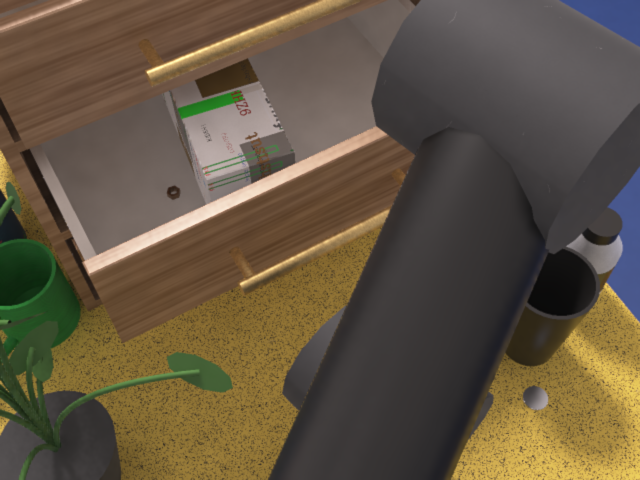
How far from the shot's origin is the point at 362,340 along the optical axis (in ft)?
0.998

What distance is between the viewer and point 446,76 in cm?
31.1

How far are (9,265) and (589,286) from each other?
0.485 m

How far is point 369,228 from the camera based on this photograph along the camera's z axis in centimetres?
56.4

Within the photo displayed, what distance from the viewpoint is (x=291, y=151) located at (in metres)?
0.573

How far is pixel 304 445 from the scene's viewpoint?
303 millimetres

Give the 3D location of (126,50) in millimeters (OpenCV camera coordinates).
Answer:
(-124, -122, 515)

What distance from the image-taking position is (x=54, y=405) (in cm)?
59.5

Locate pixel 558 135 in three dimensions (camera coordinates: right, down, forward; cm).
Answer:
(8.6, -3.8, 28.9)

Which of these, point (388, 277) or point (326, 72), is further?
point (326, 72)

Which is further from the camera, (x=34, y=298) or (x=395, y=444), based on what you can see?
(x=34, y=298)

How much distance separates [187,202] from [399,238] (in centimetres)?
35.8

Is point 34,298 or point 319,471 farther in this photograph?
point 34,298

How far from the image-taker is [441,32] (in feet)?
1.026

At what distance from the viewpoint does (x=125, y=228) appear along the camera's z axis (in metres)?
0.627

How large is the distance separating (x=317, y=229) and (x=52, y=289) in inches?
9.11

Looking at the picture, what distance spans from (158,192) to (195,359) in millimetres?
193

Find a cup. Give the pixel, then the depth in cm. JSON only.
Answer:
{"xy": [555, 296], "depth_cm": 67.3}
